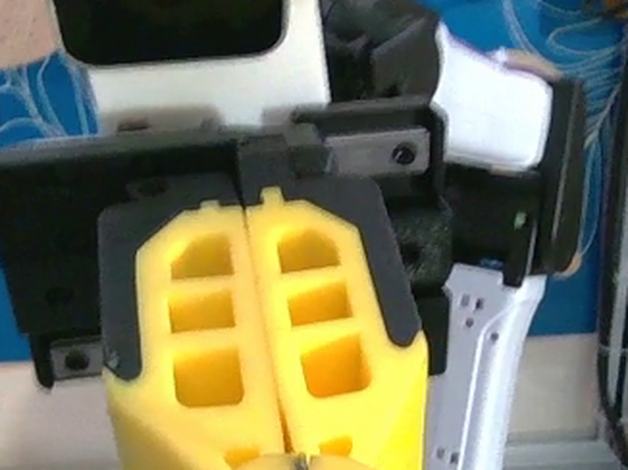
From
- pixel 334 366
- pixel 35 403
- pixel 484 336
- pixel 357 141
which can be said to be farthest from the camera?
pixel 35 403

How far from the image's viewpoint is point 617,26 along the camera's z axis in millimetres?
741

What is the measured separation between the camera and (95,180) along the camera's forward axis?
14.9 cm

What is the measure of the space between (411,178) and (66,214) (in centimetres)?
7.8

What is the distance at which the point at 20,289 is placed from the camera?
0.516 feet

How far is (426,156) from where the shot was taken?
17.7cm

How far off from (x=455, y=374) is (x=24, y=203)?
0.38 meters

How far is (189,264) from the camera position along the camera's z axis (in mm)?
133

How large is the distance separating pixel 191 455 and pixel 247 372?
0.60 inches

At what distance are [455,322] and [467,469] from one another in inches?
3.77

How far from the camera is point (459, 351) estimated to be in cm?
48.5

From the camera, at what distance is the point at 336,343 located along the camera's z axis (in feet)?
0.39

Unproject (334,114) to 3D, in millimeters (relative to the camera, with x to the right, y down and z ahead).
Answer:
(5, -28, 176)

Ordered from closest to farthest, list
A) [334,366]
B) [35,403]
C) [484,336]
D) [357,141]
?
1. [334,366]
2. [357,141]
3. [484,336]
4. [35,403]

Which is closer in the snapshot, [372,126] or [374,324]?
[374,324]

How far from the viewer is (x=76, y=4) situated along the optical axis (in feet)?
0.43

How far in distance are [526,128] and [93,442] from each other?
0.64 meters

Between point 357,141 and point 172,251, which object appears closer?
point 172,251

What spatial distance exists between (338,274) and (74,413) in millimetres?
797

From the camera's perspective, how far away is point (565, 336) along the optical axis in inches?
33.42

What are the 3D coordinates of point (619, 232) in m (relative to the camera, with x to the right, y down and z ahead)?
(0.313, -0.003, 0.786)

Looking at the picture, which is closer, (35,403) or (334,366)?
(334,366)

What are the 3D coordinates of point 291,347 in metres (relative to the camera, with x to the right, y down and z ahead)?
(-0.003, 0.017, 0.118)
